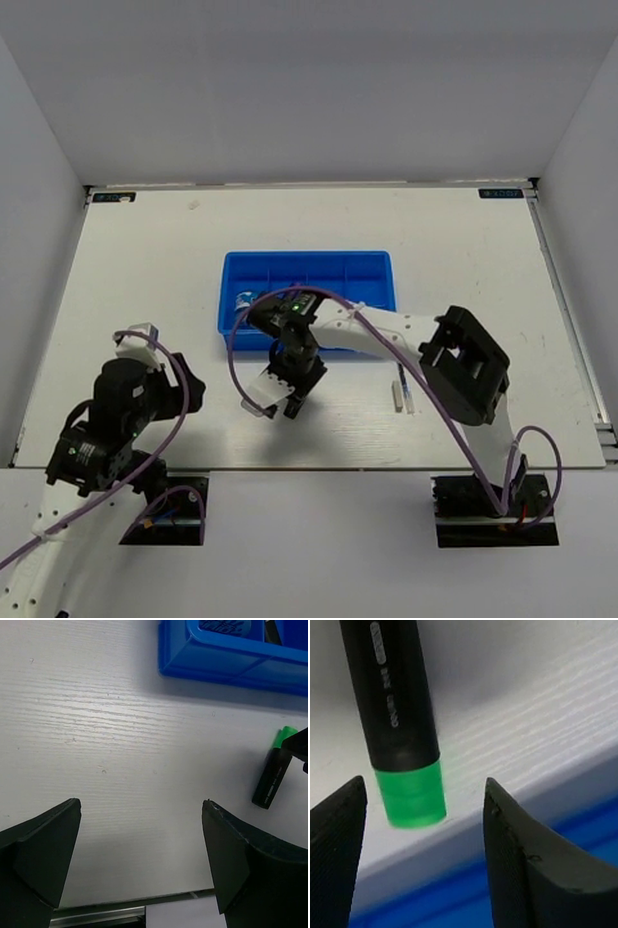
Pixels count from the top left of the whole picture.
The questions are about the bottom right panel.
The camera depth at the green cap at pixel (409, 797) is 180 millimeters.
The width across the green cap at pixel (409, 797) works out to 25 millimeters.
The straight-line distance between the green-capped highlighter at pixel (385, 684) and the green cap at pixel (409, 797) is 51 millimeters.
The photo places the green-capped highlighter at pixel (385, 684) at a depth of 153 millimeters.
